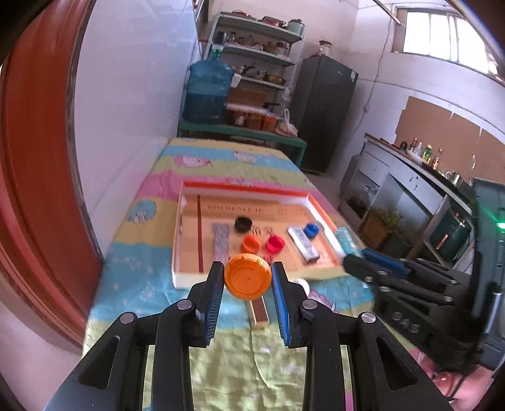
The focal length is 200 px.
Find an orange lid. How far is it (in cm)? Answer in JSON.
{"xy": [248, 280], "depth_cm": 11.7}
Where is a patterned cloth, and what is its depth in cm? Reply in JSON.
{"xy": [133, 285], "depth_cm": 20.8}
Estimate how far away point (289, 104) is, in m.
2.042
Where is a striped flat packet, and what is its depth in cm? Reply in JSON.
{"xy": [221, 239], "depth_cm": 28.6}
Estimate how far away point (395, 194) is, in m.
1.281
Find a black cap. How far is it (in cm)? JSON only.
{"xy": [243, 223], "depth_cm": 34.1}
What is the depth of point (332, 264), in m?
0.326
